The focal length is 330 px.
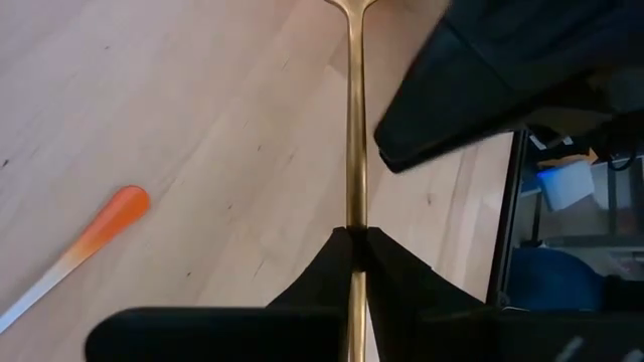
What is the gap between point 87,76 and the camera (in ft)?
0.585

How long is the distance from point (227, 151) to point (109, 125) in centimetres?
6.8

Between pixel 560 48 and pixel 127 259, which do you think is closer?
pixel 560 48

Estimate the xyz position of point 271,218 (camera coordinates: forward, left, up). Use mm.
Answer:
(225, 37, -24)

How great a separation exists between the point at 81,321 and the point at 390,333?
0.164 m

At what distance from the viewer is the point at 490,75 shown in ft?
0.281

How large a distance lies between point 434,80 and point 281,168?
15.8 cm

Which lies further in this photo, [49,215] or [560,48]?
[49,215]

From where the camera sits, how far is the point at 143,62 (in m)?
0.196

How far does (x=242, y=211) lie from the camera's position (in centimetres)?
21.4

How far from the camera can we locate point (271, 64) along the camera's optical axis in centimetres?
24.7

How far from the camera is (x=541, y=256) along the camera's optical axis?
0.664 meters

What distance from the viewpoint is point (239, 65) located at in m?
0.232

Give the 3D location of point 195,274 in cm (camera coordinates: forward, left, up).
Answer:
(19.2, 7.7, -5.3)

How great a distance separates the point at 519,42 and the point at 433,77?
2.2 centimetres

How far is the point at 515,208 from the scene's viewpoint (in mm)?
411

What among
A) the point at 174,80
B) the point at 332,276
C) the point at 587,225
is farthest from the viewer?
the point at 587,225
